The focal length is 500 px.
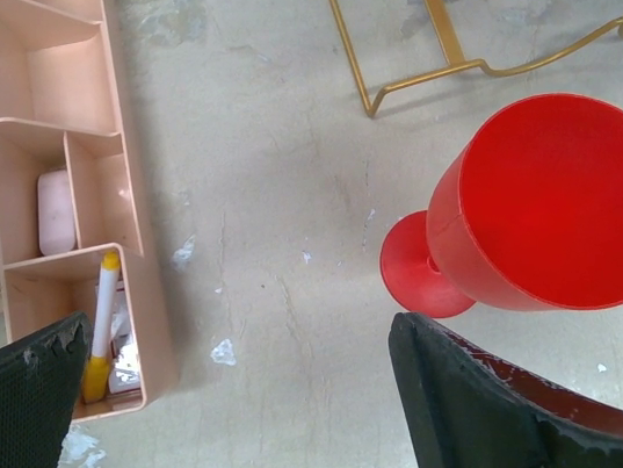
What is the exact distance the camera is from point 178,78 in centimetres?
36.0

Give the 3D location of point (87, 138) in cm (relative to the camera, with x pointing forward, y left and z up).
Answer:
(29.6, 13.7, 5.8)

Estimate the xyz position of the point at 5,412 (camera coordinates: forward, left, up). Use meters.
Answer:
(0.096, 0.062, -0.036)

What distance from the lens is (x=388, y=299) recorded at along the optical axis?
0.342 meters

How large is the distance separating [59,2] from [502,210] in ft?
1.126

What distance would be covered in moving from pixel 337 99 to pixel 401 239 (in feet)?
0.368

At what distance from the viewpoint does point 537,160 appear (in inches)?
9.30

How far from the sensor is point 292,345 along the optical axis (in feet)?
1.087

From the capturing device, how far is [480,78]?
1.237ft

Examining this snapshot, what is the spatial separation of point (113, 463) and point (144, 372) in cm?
11.3

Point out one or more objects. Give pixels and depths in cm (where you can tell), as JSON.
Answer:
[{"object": "red glass", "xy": [555, 204]}, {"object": "compartment organiser", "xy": [67, 187], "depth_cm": 28.9}]

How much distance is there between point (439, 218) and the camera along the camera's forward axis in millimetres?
213

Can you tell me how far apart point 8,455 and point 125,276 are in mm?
153

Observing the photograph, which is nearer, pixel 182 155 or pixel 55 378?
pixel 55 378

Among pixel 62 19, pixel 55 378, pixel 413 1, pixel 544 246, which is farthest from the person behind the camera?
pixel 413 1

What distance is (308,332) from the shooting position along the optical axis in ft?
1.095

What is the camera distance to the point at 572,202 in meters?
0.242

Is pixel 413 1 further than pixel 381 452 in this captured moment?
Yes
